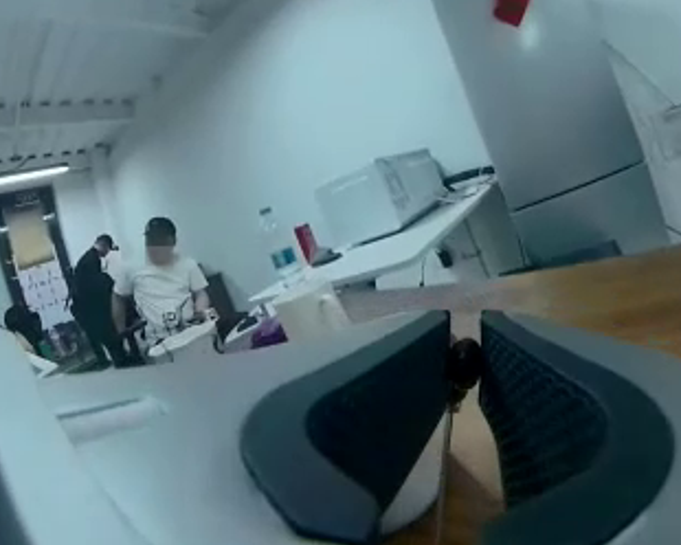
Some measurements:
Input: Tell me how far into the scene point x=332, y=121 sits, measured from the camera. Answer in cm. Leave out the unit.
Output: 192.9
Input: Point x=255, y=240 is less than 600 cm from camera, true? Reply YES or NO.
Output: YES
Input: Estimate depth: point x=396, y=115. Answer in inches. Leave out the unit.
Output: 64.9
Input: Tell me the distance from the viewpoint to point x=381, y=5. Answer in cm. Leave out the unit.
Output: 145.1
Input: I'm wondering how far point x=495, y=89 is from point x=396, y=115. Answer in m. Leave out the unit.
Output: 0.854
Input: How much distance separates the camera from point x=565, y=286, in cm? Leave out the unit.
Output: 31.4
